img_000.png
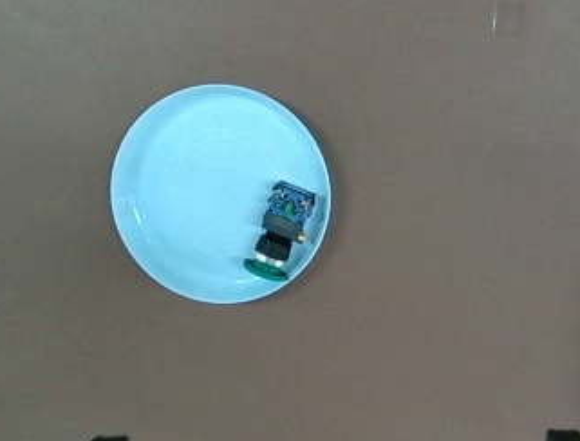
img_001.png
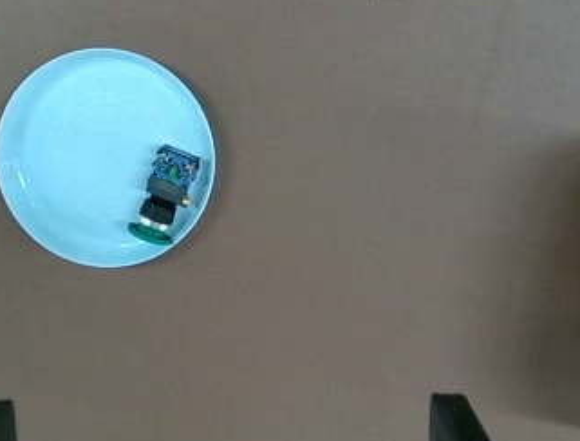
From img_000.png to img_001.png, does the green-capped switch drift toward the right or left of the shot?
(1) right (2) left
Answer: 2
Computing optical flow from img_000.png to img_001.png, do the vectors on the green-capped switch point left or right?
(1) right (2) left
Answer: 2
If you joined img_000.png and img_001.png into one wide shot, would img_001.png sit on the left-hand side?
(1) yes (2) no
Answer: 2
